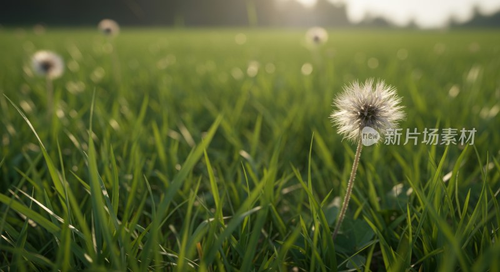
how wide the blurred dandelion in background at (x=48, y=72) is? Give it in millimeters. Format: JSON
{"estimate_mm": 40}
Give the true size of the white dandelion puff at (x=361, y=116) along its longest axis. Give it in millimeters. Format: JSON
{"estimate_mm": 102}
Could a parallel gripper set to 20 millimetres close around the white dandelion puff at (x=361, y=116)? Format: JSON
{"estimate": false}
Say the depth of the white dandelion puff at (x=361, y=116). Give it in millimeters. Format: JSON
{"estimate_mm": 295}
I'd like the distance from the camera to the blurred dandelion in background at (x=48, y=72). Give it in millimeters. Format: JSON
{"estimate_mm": 639}
